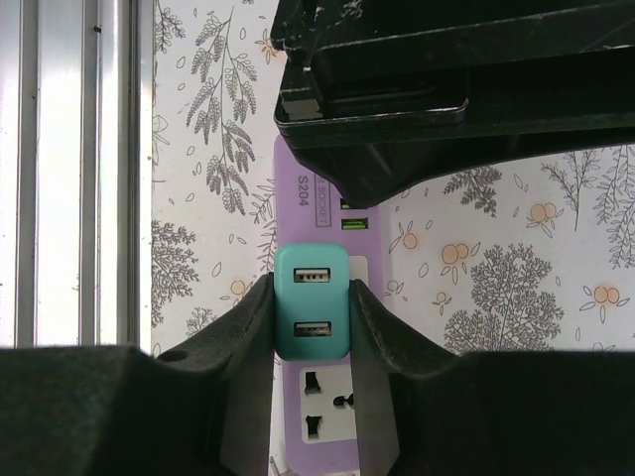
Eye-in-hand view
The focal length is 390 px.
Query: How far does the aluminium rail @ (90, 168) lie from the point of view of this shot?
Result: ~20.1cm
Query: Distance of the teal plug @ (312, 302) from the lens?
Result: ~13.0cm
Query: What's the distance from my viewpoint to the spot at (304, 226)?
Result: ~17.6cm
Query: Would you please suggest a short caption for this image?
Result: Gripper holding a teal USB adapter
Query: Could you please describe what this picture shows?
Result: A black gripper holds a teal block with two USB-style ports over a purple and white power strip on a plant-patterned surface, with metal rails along the left side.
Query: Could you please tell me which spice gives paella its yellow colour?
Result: Saffron
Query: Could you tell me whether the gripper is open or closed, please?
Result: The gripper is closed around the teal object.
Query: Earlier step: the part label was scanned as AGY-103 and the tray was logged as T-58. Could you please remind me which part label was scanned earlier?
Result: AGY-103
